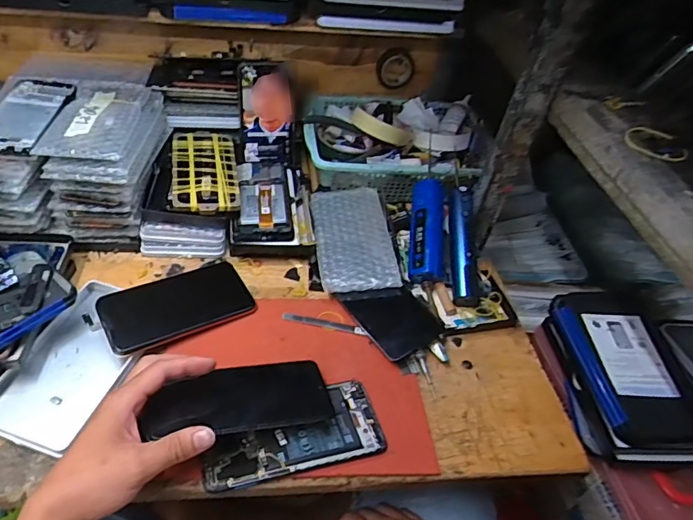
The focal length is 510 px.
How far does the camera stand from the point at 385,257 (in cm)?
59.8

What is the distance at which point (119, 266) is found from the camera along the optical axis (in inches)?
22.97

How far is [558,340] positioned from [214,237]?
40.8 cm

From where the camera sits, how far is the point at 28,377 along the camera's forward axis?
18.29 inches

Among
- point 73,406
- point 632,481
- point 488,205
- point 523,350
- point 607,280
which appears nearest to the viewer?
point 73,406

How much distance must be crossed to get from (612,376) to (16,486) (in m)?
0.56

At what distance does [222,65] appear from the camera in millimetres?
704

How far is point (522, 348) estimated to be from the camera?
0.57 meters

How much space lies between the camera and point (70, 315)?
522 mm

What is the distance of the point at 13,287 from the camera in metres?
0.49

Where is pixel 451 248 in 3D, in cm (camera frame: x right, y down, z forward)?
(12.4, -1.3, 62.1)

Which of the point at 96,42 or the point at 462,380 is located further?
the point at 96,42

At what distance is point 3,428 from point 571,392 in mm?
555

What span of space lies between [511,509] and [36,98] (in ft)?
3.13

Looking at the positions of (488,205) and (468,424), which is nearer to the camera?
(468,424)

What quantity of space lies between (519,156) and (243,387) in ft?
1.25

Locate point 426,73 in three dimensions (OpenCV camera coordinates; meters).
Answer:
(0.114, -0.267, 0.745)

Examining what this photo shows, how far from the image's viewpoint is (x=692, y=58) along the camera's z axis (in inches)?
17.40

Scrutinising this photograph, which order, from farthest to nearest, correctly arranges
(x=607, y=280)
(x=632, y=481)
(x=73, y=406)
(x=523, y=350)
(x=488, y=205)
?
(x=607, y=280) → (x=488, y=205) → (x=523, y=350) → (x=632, y=481) → (x=73, y=406)

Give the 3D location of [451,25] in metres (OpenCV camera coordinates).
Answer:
(0.129, -0.291, 0.648)

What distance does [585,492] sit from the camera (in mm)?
560

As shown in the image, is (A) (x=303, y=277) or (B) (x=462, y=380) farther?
(A) (x=303, y=277)

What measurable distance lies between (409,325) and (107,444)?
316 mm
